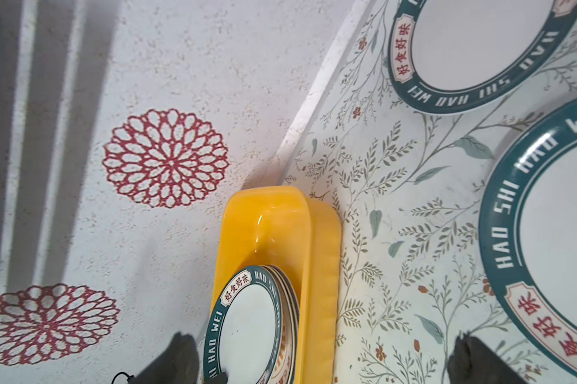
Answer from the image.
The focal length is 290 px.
To line the gripper up with the plate at (x=479, y=27), it needs to move 15 centimetres right.
The camera sees the plate at (x=479, y=27) at a depth of 28 centimetres.
The distance separating the shallow rectangular yellow-orange plastic bin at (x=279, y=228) from the fingertips is 39 centimetres.
